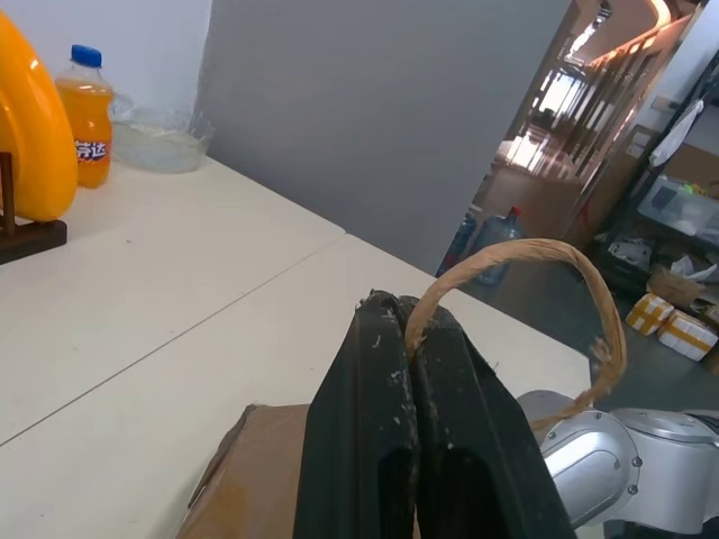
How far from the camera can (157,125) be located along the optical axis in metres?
0.66

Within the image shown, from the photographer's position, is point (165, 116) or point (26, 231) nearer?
point (26, 231)

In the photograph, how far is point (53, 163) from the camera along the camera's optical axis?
0.37 meters

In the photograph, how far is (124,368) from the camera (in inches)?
12.67

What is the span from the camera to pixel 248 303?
1.423 ft

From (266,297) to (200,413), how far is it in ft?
0.53

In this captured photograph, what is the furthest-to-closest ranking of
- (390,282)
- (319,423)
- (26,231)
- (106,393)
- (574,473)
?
(390,282), (26,231), (106,393), (574,473), (319,423)

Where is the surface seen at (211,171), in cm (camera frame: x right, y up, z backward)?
(-23.0, 15.4, -68.7)

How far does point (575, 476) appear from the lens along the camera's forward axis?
0.21 m

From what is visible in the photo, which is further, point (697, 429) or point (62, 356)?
point (62, 356)

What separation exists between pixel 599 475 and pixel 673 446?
4.4 centimetres

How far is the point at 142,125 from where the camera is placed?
626 millimetres

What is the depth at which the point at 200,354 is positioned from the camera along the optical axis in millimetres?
358

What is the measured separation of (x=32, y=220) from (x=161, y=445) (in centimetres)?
26.7

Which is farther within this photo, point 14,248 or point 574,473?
point 14,248

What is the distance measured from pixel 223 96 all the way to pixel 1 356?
61.4 centimetres

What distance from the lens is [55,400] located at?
284mm

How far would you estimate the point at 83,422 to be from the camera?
10.93 inches

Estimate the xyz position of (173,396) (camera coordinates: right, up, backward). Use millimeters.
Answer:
(-133, -90, -314)

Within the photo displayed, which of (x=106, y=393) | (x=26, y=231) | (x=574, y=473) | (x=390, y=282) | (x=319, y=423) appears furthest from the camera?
(x=390, y=282)

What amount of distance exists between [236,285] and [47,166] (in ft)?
0.62

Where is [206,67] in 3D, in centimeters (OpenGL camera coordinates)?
(-27.0, 35.6, -77.3)

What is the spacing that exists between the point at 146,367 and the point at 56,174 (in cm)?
18.9
